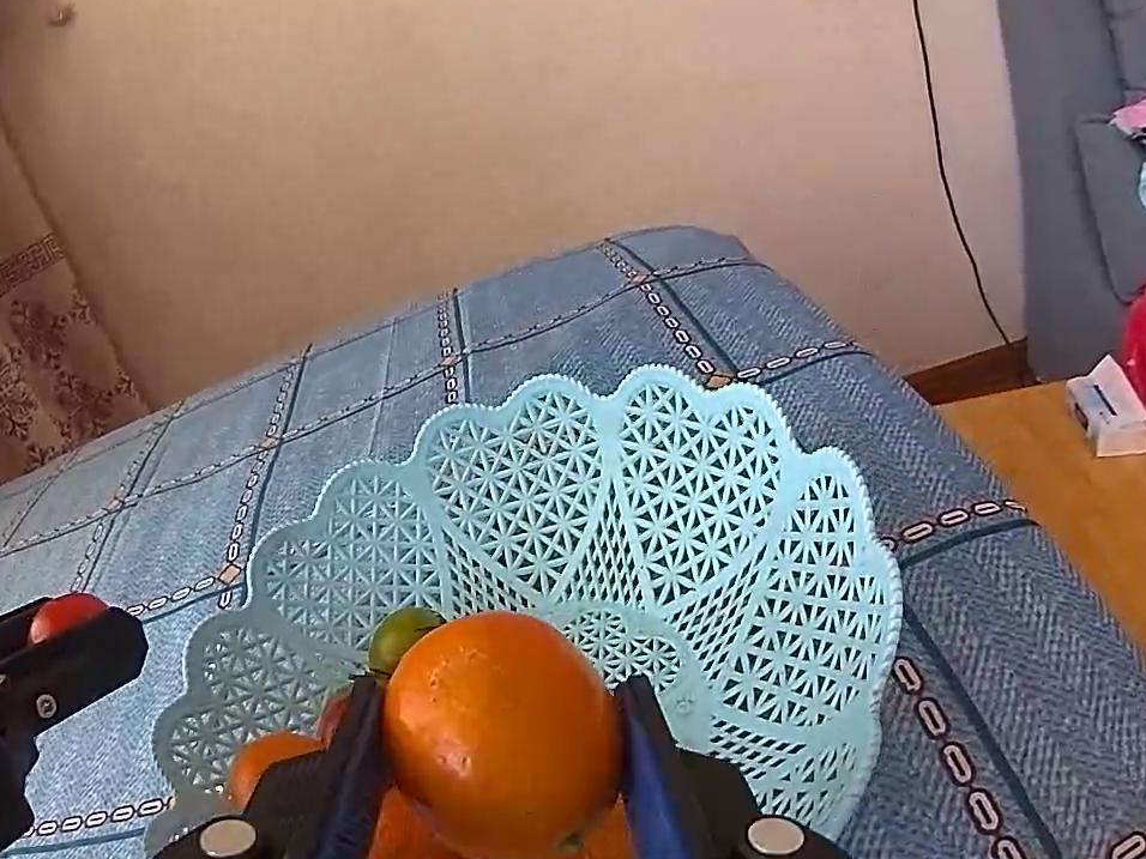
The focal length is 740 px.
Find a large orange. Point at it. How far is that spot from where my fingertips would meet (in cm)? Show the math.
Where the fingertips would meet: pixel (507, 712), depth ≈ 12.9 cm
Large orange: pixel (498, 715), depth ≈ 10.2 cm
Forward = object depth - fingertip depth = 10.2 - 12.9 = -2.7 cm
Right of the fingertips ≈ -0.2 cm
Down from the fingertips ≈ -0.7 cm
Distance = √(forward² + right² + down²) = √((-2.7)² + (-0.2)² + (-0.7)²) = 2.8 cm
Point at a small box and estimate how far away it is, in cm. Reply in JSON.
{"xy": [1104, 403], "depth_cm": 74.4}
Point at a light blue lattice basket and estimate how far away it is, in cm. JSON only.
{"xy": [664, 521], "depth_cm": 24.1}
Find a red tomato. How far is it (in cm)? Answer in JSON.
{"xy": [59, 613], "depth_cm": 16.4}
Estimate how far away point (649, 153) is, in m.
1.073
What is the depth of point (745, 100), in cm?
102.2
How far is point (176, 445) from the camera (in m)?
0.520
